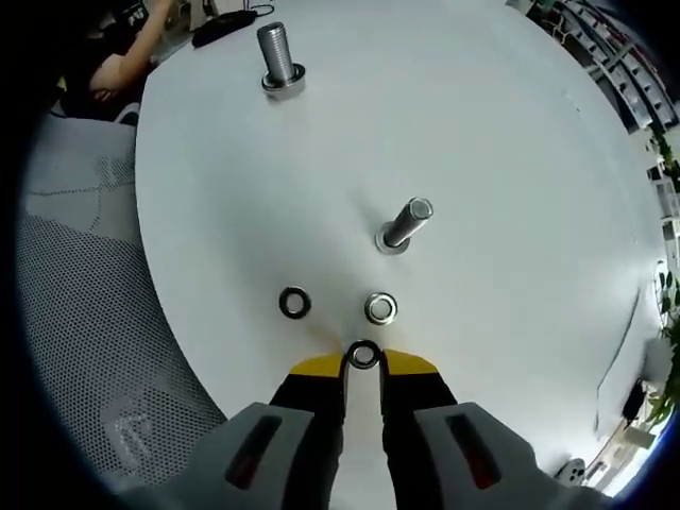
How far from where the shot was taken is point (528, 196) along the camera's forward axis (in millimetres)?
147

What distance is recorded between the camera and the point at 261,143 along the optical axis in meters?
0.142

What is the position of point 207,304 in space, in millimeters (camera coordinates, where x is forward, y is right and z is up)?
(129, -99, -35)

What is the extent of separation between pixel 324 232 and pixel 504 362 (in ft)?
0.561

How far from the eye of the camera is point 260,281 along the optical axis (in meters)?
0.132

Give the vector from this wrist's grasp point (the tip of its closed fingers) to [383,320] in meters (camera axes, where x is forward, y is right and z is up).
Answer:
(0.004, 0.009, 0.014)

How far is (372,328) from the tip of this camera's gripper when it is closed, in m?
0.010

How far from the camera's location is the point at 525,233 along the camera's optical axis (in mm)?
143

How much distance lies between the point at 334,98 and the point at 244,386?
9.00 inches

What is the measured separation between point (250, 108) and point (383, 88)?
0.377ft

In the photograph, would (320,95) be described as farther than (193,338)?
Yes

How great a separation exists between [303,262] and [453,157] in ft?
0.439

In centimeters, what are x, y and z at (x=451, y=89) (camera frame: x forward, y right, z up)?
(15.7, 9.8, 15.9)

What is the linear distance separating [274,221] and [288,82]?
0.110 metres

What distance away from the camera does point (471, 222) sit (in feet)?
0.464

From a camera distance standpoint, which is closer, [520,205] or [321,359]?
[321,359]

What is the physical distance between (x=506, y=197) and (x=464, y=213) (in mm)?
49

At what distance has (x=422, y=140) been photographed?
0.482 feet

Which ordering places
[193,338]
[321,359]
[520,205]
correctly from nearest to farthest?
[321,359] < [193,338] < [520,205]

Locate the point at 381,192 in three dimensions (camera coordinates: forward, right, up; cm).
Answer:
(14.1, 2.1, 3.9)

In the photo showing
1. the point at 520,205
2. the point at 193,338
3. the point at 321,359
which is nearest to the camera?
the point at 321,359

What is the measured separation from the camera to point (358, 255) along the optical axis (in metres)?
0.136

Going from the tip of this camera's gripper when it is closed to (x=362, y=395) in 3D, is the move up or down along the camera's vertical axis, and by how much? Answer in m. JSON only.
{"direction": "down", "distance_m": 0.039}

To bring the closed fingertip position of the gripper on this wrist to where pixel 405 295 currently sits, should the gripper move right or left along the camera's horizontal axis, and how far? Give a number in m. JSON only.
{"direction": "right", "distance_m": 0.023}

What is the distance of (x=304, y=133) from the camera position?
0.144 metres

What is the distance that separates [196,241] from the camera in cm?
13.3

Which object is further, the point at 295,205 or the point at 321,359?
the point at 295,205
